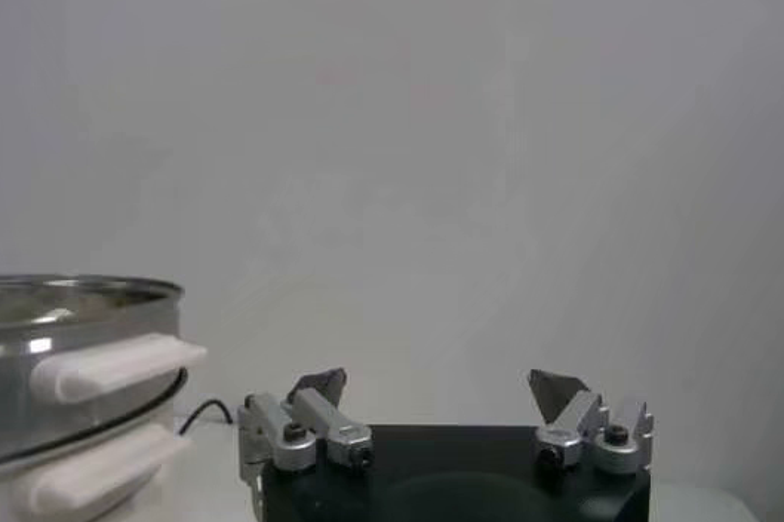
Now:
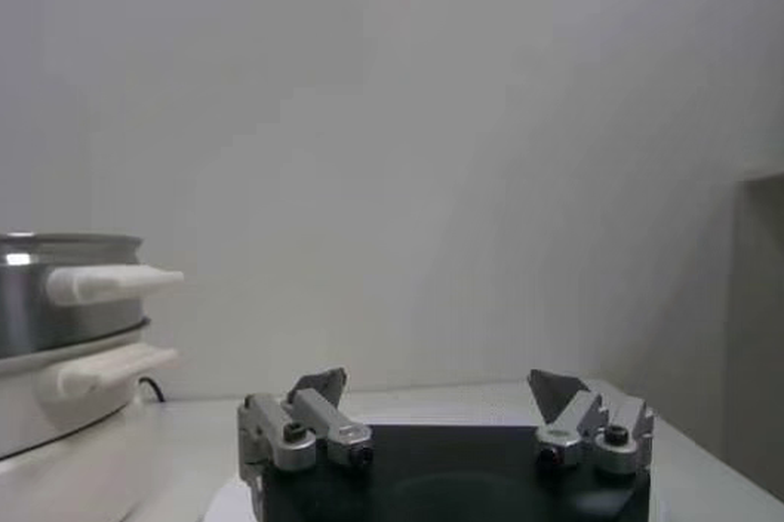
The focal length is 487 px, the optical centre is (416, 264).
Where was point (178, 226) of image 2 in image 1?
[257, 243]
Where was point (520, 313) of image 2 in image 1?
[634, 386]
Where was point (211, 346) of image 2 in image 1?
[280, 373]
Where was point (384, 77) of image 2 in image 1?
[489, 87]
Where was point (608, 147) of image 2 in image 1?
out of view
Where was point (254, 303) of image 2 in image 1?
[326, 333]
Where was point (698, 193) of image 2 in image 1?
out of view
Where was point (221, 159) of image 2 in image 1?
[304, 175]
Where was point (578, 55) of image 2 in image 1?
[754, 58]
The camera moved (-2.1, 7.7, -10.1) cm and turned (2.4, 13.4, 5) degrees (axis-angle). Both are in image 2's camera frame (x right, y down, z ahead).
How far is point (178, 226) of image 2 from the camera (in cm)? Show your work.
Match in image 1: (257, 243)
Lens distortion: small
Without the rotation = (257, 243) rotated by (-2.4, -13.4, -5) degrees = (118, 283)
Shift in x = 118 - 178 = -60 px
Pixels from centre = 118 - 416 = -298 px
Depth = (focal length * move right - pixels from centre * move ahead) / shift = (487 * (-2.1) - (-298) * (-10.1)) / (-60) = (-1022.7 - 3009.8) / (-60) = -4032.5 / (-60) = 67.2 cm
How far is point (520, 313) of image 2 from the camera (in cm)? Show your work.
Match in image 1: (634, 386)
Lens distortion: small
Without the rotation = (634, 386) rotated by (-2.4, -13.4, -5) degrees = (519, 385)
Shift in y = 385 - 313 = 72 px
Pixels from centre = 385 - 264 = 121 px
Depth = (focal length * move down - pixels from centre * move ahead) / shift = (487 * 7.7 - 121 * (-10.1)) / 72 = (3749.9 - (-1222.1)) / 72 = 4972 / 72 = 69.1 cm
